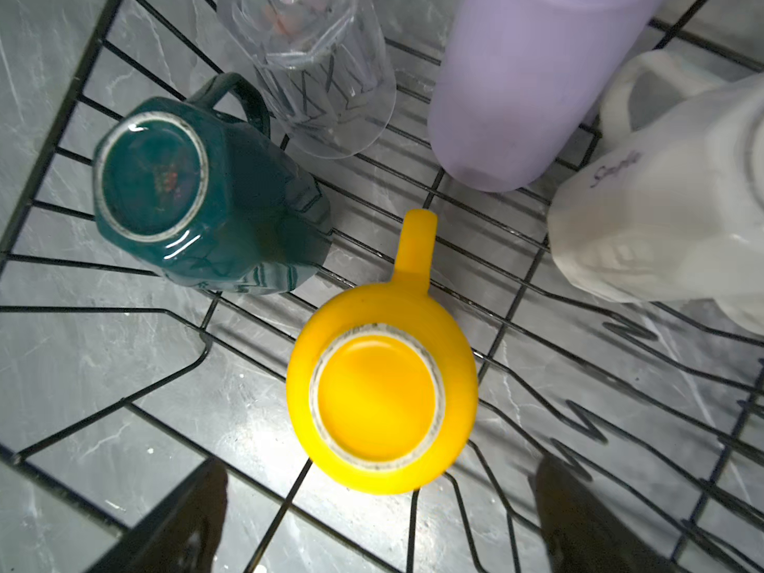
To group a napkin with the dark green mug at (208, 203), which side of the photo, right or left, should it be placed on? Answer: Left.
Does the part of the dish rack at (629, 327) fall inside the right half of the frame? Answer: Yes.
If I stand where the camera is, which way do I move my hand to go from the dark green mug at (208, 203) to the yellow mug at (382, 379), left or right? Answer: Right.
